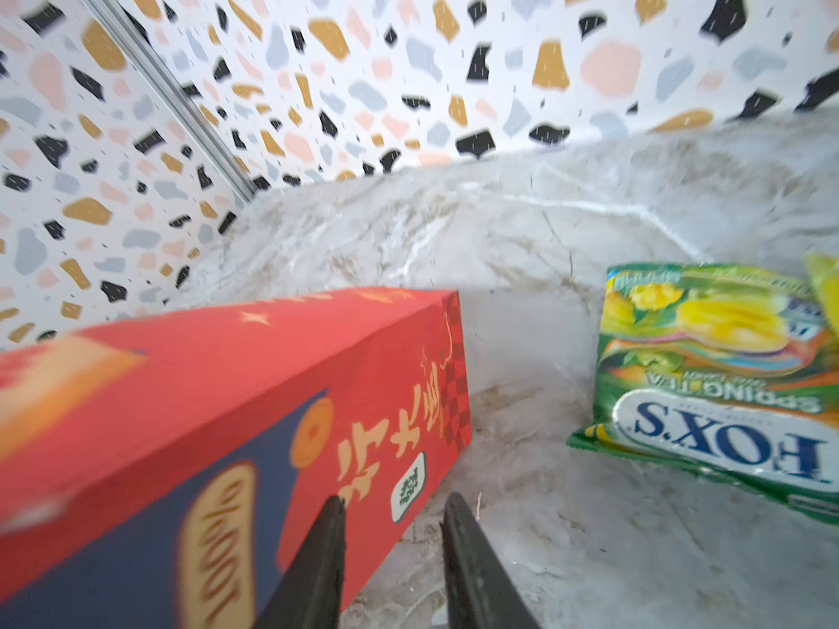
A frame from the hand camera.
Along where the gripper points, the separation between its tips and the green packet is 10 centimeters.
